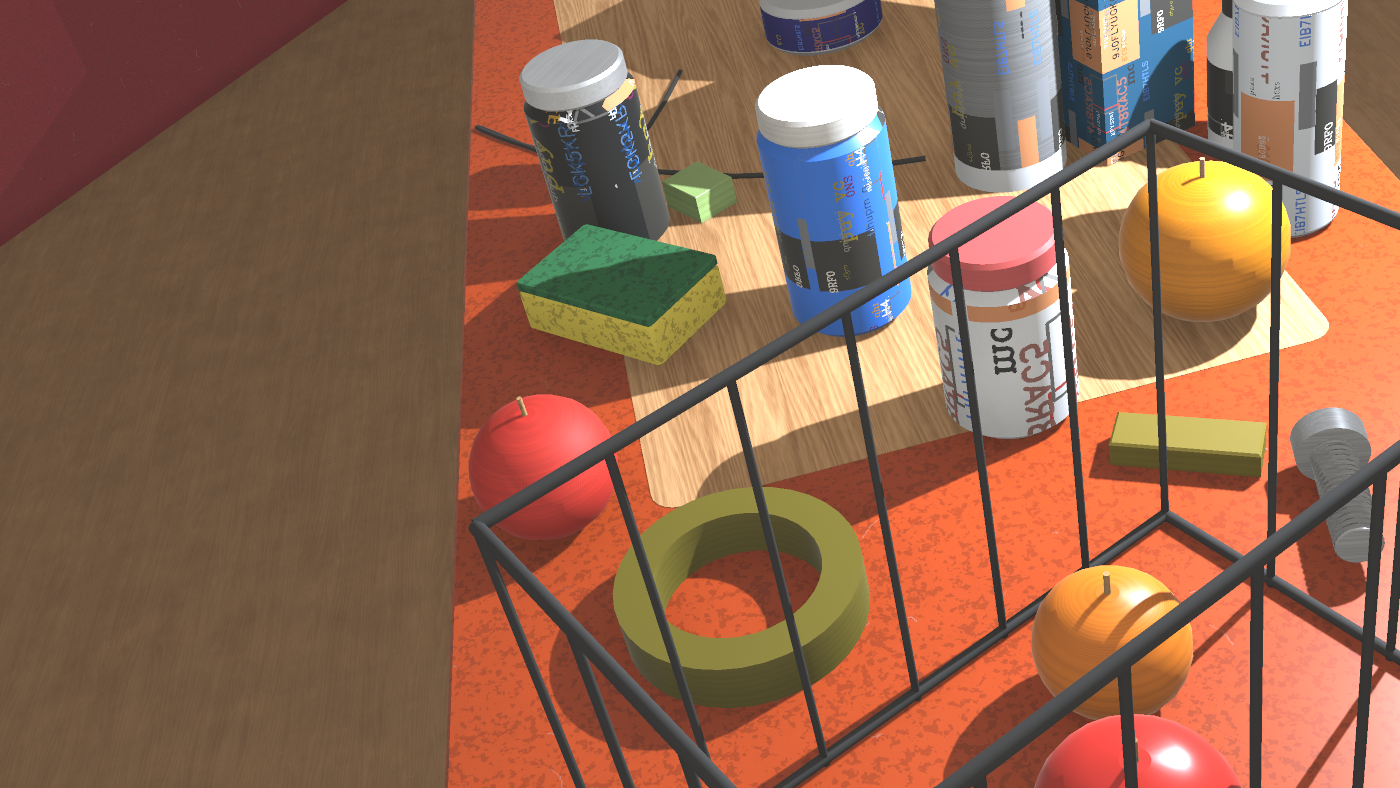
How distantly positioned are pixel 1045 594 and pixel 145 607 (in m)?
1.683

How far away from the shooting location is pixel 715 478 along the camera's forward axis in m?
0.779

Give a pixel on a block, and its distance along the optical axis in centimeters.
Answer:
(699, 191), 96.2 centimeters

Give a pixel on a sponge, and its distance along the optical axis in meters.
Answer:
[623, 293], 0.865 meters

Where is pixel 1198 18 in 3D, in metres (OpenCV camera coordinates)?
(0.328, -0.247, 1.041)

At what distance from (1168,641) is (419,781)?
1312 mm

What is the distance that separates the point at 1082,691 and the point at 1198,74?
698 mm

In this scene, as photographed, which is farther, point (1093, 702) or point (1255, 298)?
point (1255, 298)

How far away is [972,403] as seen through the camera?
0.585 m

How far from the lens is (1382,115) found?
2.391 meters

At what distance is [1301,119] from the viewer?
0.787 m

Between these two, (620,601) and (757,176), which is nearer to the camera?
(620,601)

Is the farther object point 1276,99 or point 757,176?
point 757,176

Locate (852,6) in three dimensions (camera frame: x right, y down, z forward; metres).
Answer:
(0.105, -0.267, 1.092)

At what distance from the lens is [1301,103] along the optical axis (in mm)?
781

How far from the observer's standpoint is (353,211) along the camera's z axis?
9.294 ft

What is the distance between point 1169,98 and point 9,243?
2638 millimetres

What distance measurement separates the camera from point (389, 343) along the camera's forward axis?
2.469 metres

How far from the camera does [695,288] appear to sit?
0.868 metres
